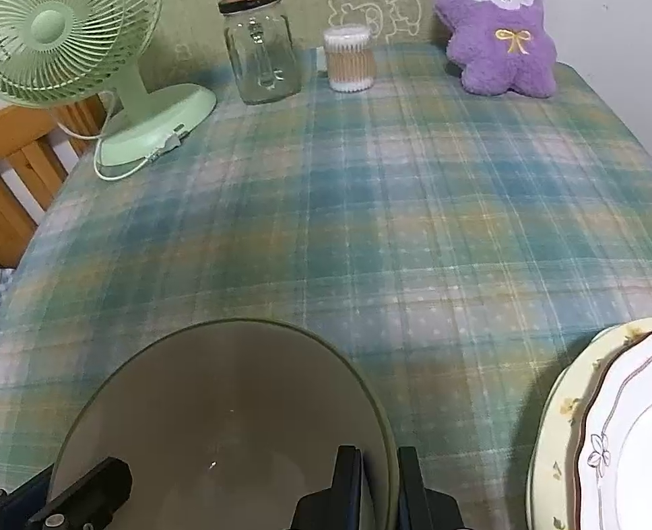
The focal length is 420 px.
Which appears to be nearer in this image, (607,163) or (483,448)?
(483,448)

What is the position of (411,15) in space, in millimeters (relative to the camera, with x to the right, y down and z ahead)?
(106, -361, 504)

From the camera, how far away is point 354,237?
30.6 centimetres

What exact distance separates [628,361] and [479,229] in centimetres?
15.6

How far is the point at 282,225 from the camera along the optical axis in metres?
0.33

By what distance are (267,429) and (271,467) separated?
0.01m

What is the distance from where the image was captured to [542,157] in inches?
13.69

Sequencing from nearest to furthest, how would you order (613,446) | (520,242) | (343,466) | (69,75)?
(343,466)
(613,446)
(520,242)
(69,75)

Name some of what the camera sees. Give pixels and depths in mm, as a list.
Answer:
- pale yellow plate (555,432): 155 mm

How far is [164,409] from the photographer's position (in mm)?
147

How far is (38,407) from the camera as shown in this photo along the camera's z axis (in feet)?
0.84

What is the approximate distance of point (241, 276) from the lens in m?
0.30

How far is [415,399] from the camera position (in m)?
0.22

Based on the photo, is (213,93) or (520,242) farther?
(213,93)

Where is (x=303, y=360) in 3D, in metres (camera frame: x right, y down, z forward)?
(-0.008, 0.031, 0.132)

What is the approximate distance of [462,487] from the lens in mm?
181

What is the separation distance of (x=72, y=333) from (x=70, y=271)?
79 millimetres

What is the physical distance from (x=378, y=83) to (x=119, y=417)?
18.23 inches
